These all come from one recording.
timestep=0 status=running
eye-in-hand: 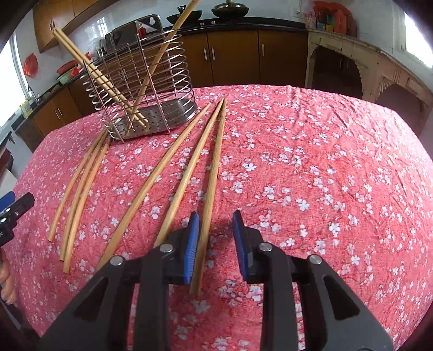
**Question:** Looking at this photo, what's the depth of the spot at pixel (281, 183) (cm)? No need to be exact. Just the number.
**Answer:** 15

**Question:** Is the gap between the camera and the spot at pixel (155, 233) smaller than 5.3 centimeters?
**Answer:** No

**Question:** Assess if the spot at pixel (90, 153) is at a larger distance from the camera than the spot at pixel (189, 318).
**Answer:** Yes

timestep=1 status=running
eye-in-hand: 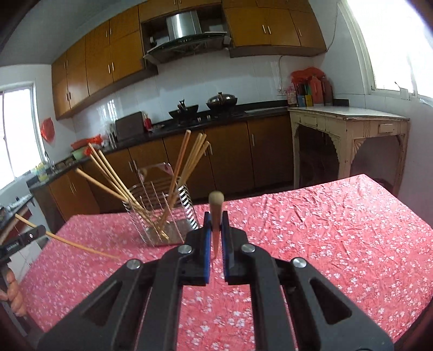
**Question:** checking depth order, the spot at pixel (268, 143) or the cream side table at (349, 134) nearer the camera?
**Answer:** cream side table at (349, 134)

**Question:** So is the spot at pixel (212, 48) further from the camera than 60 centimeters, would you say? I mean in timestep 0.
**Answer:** Yes

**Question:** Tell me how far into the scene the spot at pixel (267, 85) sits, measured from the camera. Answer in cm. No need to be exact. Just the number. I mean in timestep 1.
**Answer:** 171

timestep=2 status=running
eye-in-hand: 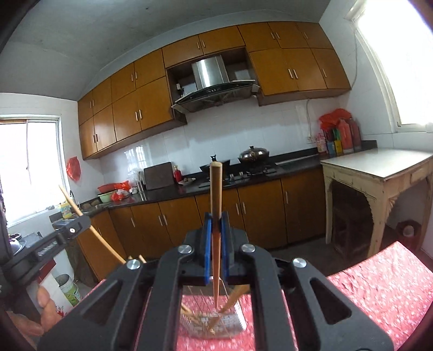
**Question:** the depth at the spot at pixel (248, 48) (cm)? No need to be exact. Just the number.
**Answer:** 132

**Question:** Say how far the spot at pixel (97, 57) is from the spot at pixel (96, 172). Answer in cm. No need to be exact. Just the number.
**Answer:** 174

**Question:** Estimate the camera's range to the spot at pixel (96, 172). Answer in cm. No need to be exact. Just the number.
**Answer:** 214

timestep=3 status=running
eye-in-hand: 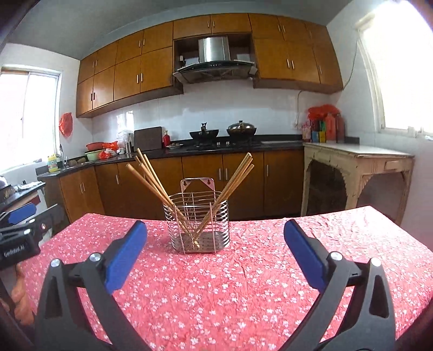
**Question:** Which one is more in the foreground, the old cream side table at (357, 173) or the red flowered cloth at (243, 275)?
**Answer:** red flowered cloth

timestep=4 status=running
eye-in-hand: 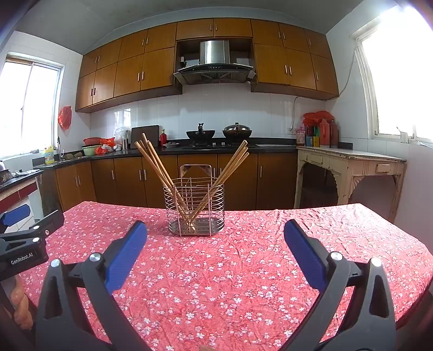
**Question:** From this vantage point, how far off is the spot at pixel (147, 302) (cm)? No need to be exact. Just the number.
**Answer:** 19

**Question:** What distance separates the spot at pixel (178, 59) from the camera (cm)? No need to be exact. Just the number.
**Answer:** 162

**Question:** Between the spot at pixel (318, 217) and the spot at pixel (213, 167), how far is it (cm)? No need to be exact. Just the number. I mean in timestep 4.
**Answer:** 116

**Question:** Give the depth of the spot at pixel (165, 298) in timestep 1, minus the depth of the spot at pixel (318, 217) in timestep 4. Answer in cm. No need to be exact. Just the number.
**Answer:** -41

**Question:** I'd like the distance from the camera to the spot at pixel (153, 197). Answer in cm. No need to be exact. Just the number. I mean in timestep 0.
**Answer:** 15

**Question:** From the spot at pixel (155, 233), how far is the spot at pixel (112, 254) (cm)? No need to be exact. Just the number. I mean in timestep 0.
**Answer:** 5

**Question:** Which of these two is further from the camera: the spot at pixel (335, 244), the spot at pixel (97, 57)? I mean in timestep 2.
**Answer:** spot at pixel (97, 57)

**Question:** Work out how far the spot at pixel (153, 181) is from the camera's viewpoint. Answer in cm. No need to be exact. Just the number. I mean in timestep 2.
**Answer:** 203

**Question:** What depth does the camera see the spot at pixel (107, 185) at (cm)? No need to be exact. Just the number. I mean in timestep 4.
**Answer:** 164

